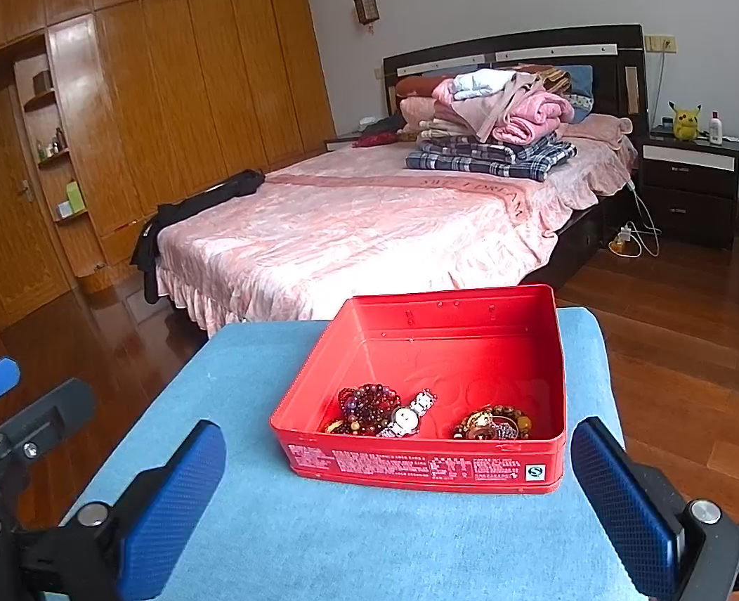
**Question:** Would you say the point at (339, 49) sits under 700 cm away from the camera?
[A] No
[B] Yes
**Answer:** B

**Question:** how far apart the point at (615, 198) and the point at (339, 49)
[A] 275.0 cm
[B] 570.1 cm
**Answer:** A

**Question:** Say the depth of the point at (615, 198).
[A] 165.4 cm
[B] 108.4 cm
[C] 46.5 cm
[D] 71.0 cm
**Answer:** A

